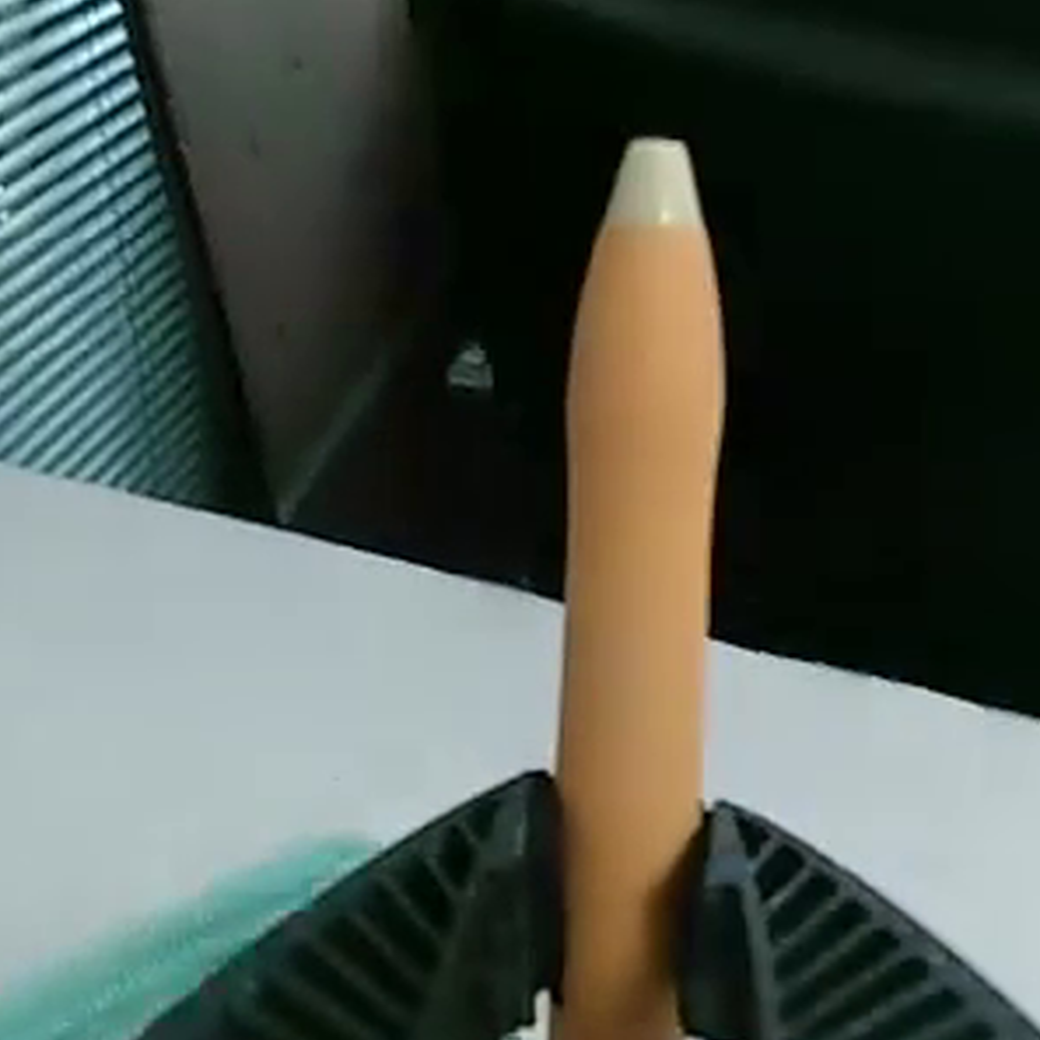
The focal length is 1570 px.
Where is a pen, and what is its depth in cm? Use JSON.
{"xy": [639, 502], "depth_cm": 12.8}
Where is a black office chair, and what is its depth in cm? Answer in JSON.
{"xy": [999, 257], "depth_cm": 73.2}
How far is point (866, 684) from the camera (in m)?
0.596
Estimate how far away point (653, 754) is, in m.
0.131
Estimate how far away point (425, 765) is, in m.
0.549
